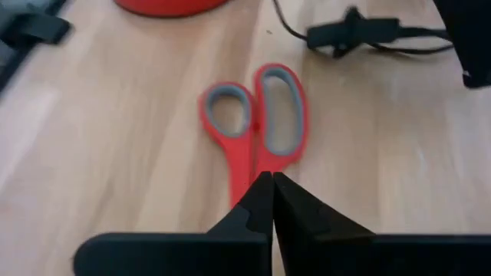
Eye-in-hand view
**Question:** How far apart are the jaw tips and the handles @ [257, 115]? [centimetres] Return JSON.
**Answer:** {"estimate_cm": 7.6}

